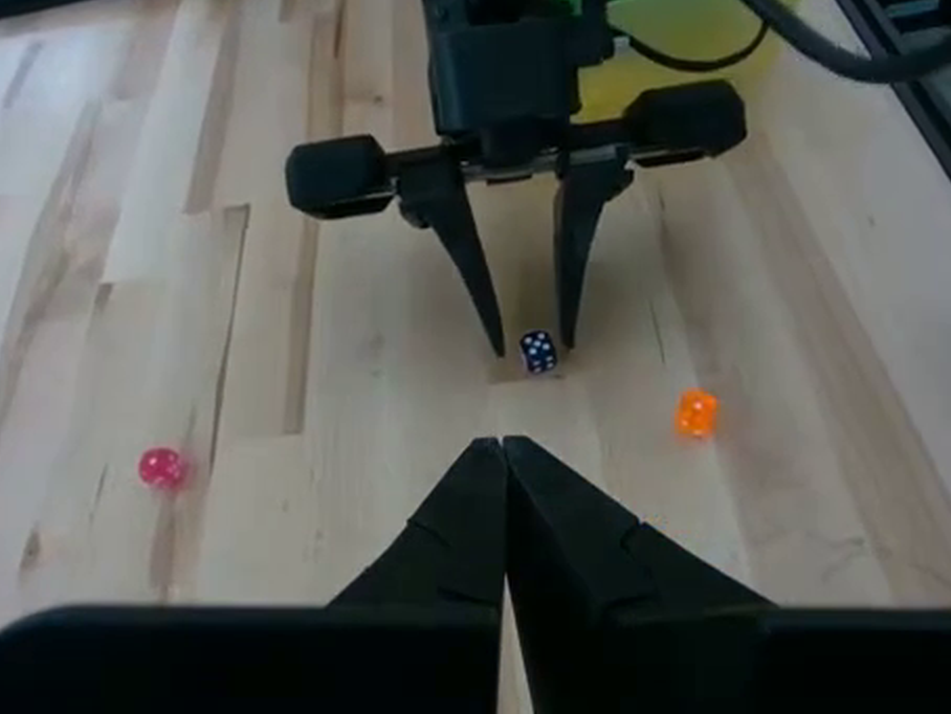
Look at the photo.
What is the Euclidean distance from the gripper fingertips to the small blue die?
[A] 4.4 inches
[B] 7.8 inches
[B]

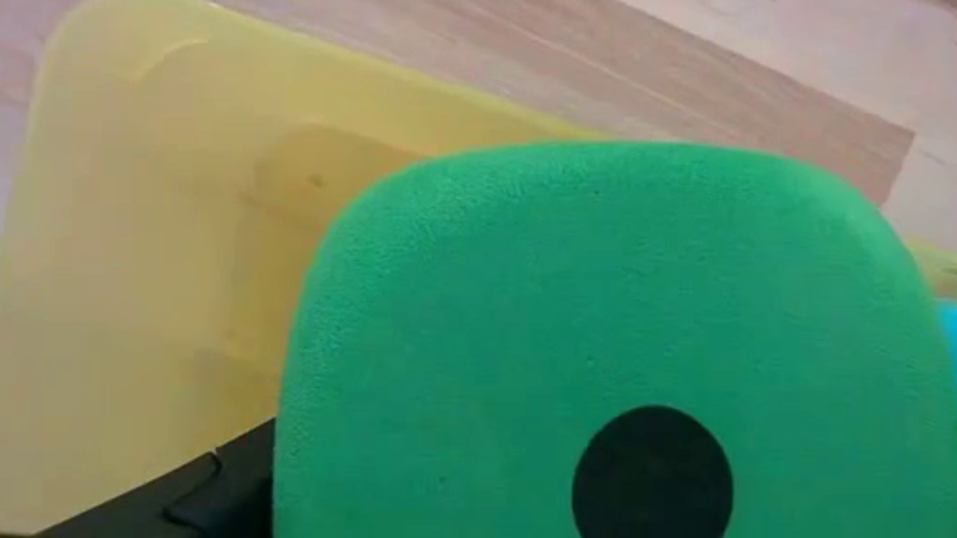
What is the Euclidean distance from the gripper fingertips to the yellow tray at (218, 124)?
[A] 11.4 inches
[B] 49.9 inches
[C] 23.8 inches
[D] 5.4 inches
[D]

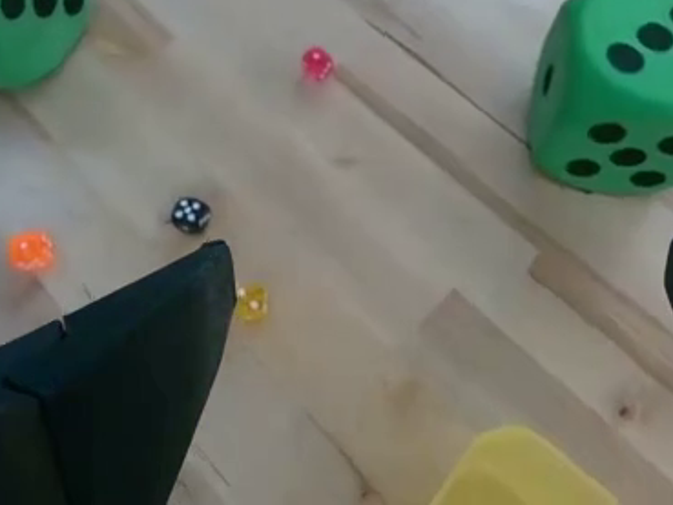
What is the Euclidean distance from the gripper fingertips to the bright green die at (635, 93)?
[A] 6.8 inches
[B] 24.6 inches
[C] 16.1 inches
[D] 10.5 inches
[A]

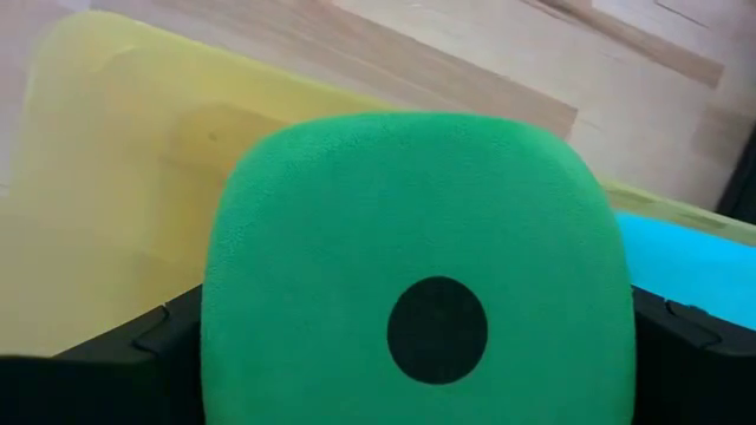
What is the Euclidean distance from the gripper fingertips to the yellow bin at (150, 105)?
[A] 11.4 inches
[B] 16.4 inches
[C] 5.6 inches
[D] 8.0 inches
[C]

